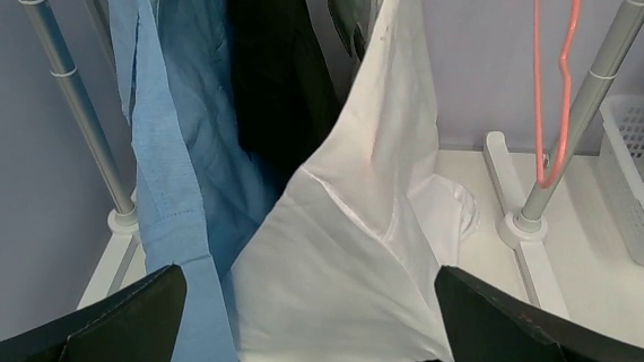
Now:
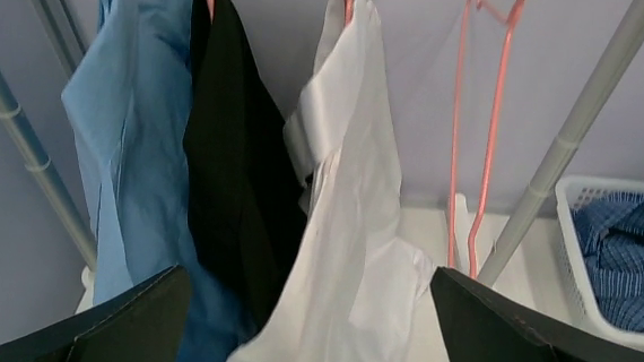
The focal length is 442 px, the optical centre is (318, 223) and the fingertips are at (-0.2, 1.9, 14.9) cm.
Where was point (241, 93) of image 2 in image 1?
out of view
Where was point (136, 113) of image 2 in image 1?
out of view
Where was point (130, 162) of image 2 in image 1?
[165, 18]
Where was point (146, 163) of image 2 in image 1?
[181, 29]
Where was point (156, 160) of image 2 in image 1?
[191, 31]
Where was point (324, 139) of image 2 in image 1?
out of view
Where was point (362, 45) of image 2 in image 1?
out of view
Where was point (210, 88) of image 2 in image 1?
out of view
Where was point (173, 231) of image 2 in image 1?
[212, 105]
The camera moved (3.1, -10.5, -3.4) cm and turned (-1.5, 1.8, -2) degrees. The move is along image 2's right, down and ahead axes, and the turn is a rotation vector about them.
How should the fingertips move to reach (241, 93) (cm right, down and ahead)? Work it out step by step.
Match in image 1: out of view, so can't triangulate
Depth ~ 29.4 cm
Right of the camera = (x - centre x) * depth / focal length = (241 - 318) * 29.4 / 442 = -5.1 cm
Down from the camera = (y - centre y) * depth / focal length = (93 - 223) * 29.4 / 442 = -8.6 cm
From the fingertips = (right, down, depth) - fingertips = (-5.1, -8.6, 29.4) - (-0.2, 1.9, 14.9) = (-4.9, -10.5, 14.5) cm
If I closed now, would that point be between the fingertips? no
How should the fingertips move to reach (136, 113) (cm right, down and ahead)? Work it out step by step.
Match in image 1: out of view, so can't triangulate
Depth ~ 32.2 cm
Right of the camera ~ -13.4 cm
Down from the camera ~ -8.1 cm
From the fingertips = (right, down, depth) - fingertips = (-13.4, -8.1, 32.2) - (-0.2, 1.9, 14.9) = (-13.2, -10.0, 17.3) cm
If I closed now, would that point be between the fingertips? no
